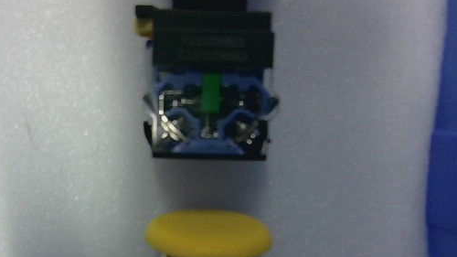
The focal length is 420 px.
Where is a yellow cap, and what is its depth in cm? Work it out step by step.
Position in the image: (187, 234)
Opposite edges: (145, 235), (270, 235)
Apparent span = 270 − 145 = 125 px
True span ≈ 3.8 cm
Depth = focal length × true span ÷ apparent span = 420 × 3.8 ÷ 125 = 12.8 cm
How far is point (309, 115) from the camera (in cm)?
14.5
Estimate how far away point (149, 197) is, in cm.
14.9
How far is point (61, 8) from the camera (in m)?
0.140
